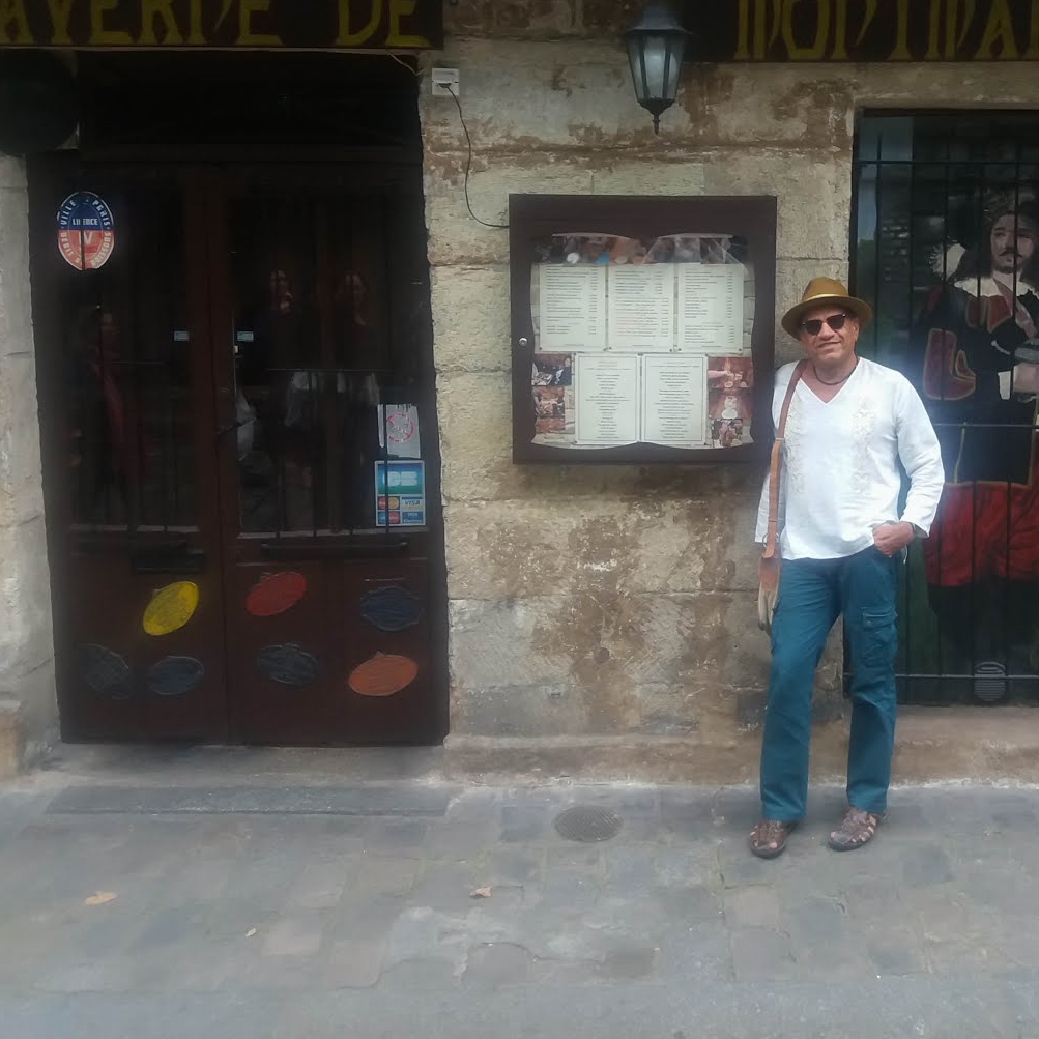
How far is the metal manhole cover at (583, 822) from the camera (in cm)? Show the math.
Edges: (553, 823), (621, 823)
Actual size: about 23.9 cm
Apparent size = 621 - 553 = 68 px
Focal length: about 1250 px
Depth = focal length * actual size / apparent size = 1250 * 23.9 / 68 = 439.3 cm
